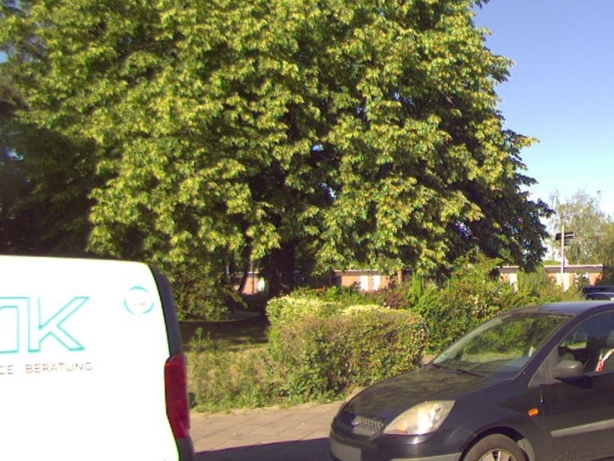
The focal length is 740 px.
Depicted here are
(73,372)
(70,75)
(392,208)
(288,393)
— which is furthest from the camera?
(70,75)

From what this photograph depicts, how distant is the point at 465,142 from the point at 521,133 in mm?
1499

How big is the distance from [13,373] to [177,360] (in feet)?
2.41

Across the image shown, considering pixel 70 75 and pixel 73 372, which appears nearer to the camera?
pixel 73 372

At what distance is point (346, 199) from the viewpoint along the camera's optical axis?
14.9 meters

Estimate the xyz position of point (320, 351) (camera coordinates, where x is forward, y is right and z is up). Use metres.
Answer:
(9.63, 0.19, -1.48)

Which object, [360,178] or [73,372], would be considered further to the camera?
[360,178]

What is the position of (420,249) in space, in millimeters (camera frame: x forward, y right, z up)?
(15263, 2362, -375)

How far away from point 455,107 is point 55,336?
46.7 ft

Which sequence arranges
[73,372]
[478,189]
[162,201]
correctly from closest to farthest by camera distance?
[73,372] < [162,201] < [478,189]

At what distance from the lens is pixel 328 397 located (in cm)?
887

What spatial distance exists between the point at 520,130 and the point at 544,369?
45.1 feet

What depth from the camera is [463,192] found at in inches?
631

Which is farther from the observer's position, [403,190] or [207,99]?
[403,190]

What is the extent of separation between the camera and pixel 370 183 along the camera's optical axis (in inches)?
598

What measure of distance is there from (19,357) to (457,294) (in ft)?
41.4

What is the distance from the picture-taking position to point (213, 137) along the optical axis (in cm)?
1489

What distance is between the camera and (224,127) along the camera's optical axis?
14815 mm

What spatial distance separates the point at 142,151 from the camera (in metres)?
14.2

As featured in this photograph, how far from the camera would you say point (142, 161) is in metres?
13.7

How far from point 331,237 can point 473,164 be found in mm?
3887

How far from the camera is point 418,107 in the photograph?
54.1 feet

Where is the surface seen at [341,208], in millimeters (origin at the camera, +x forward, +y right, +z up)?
(15401, 740, 426)
